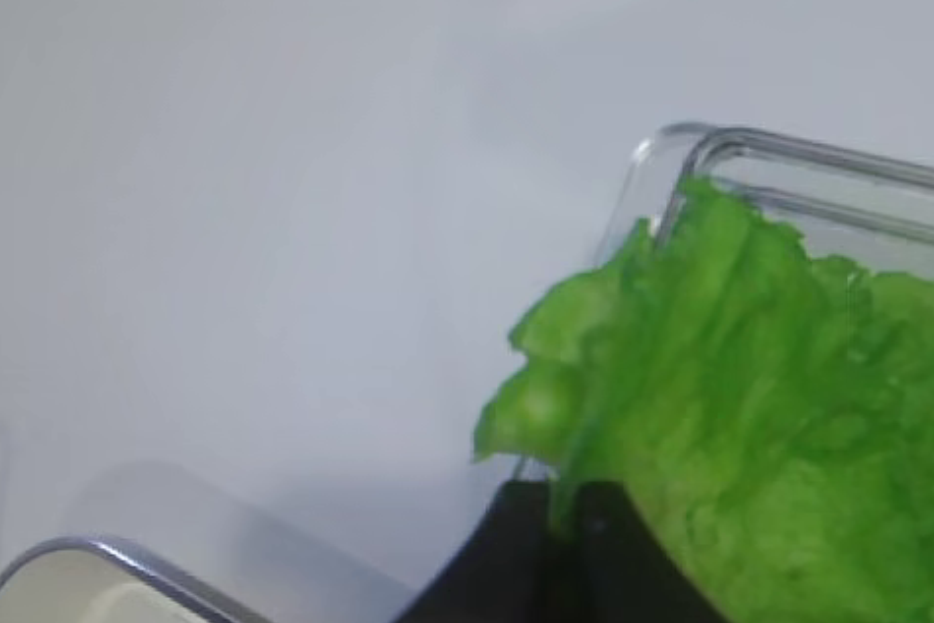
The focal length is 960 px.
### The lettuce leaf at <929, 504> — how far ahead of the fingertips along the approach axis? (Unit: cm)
4.4 cm

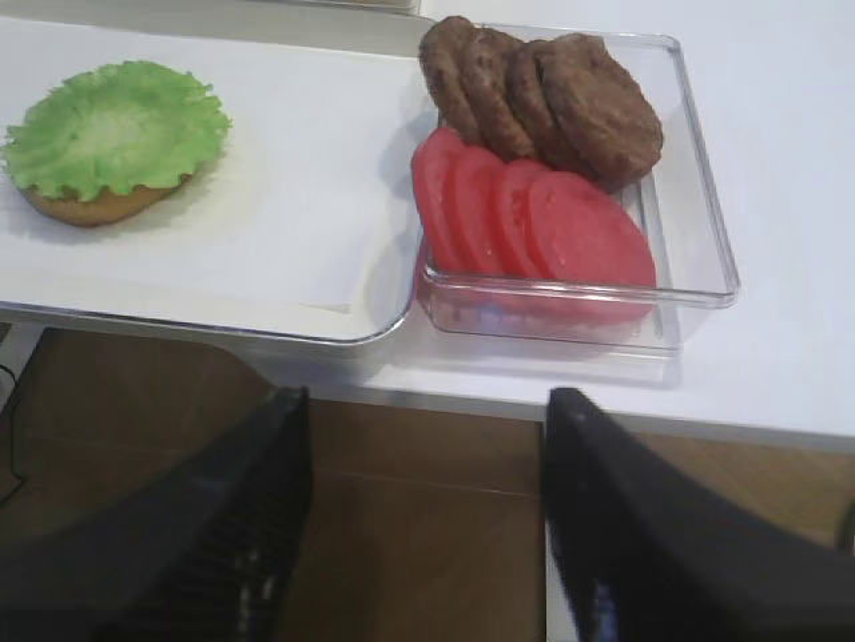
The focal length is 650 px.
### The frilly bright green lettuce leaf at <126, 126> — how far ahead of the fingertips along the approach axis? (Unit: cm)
26.7 cm

